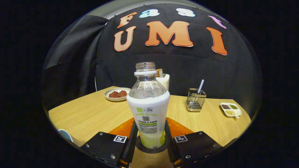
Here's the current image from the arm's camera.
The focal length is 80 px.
How far away does the straw near (200, 85) sit from the point where this was shot?
Answer:
The camera is 12.8 inches from the straw near (200, 85).
Which is at less depth: the white container near (164, 80) or point (173, 80)?
Answer:
The white container near (164, 80) is closer to the camera.
So is the wooden table near (93, 114) further from the camera than 20 inches, would you say?
Answer:
No
How far off is point (155, 95) from whoever took this picture?
Answer:
It's about 3.3 inches away.
